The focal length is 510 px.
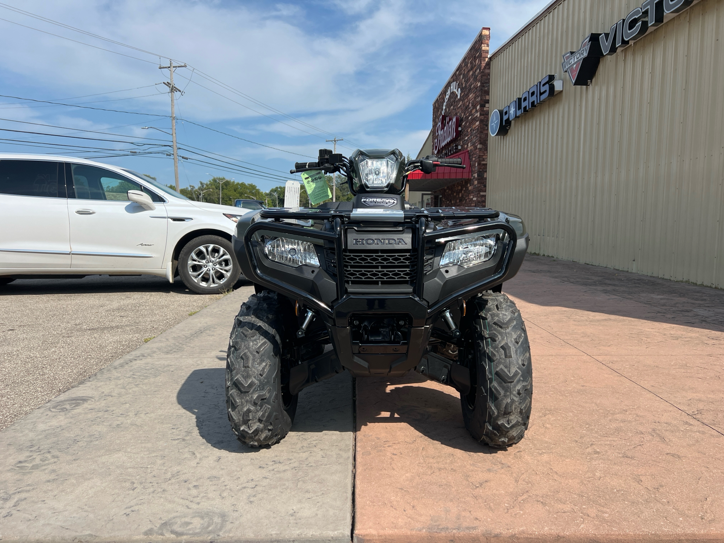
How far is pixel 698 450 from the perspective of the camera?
2299 millimetres

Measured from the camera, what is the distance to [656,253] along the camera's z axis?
8.32m

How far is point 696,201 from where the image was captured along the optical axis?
7.43m

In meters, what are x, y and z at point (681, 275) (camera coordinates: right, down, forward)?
(4.84, 0.05, 7.69)

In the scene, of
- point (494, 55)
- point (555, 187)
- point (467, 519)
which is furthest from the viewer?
point (494, 55)

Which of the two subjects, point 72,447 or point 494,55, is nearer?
point 72,447

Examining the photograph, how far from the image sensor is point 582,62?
33.4ft

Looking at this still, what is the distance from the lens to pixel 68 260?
20.8ft

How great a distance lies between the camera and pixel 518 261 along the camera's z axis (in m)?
2.21

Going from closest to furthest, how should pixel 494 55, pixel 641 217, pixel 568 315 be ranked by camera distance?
pixel 568 315
pixel 641 217
pixel 494 55

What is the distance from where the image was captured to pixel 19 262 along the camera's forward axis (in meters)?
6.26

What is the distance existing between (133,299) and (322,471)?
5087mm

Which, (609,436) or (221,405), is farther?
(221,405)

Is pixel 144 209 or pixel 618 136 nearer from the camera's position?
pixel 144 209

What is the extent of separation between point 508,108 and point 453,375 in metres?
14.0

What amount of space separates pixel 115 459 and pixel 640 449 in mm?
2367

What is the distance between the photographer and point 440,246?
2.08m

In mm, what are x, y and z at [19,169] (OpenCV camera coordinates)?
(-4285, -1281, 6352)

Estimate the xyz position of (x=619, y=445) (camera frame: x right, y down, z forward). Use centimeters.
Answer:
(119, 81, 235)

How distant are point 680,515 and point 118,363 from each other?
345 centimetres

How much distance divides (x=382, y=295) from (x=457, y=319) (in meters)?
1.04

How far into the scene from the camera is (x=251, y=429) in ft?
7.32

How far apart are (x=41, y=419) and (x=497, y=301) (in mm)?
2447
